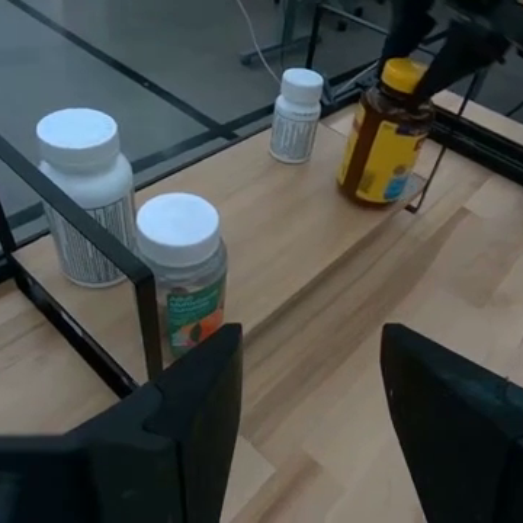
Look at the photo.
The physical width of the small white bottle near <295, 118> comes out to 4.7 cm.
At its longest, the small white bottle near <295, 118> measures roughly 10.2 cm.
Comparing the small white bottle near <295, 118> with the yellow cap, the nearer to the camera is the yellow cap.
